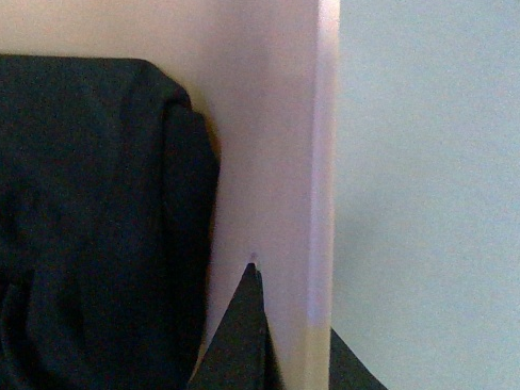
Operator: Estimate how much forward motion is left before the fingertips draw even with the black garment at (x=64, y=193). Roughly is fine.
Robot: 86 mm forward.
Operator: Should the TCP slide left or right to align with the black garment at (x=64, y=193)?
Robot: Left, as far as I can tell.
